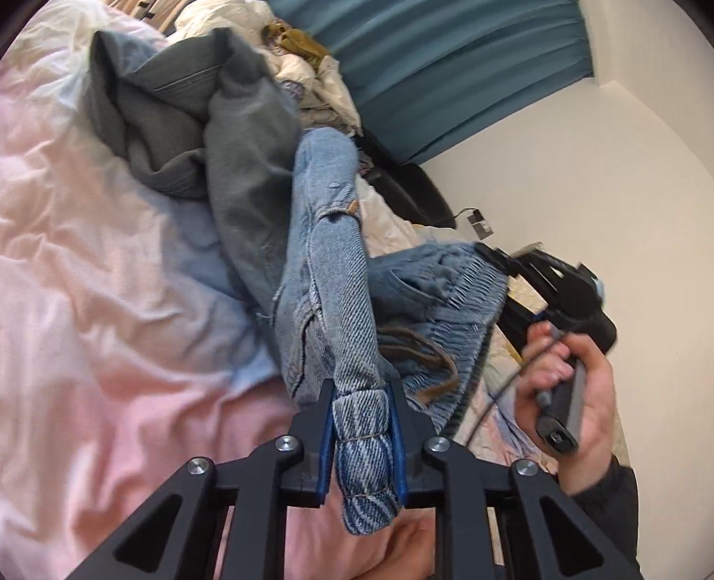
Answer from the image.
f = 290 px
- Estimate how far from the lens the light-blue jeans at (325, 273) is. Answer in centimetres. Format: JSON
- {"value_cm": 12}
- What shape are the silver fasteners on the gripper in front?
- Small and round
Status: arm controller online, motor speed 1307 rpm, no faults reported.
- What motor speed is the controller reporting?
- The reported motor speed is 1307 rpm.
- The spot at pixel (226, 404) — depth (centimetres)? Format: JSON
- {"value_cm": 18}
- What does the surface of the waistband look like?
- It looks gathered, with many small ridges and puckers.
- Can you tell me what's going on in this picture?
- A black gripper is pinching part of a blue denim garment on a bed with pink and pale bedding, while a hand on the right holds another black gripping tool at the garment's other side.
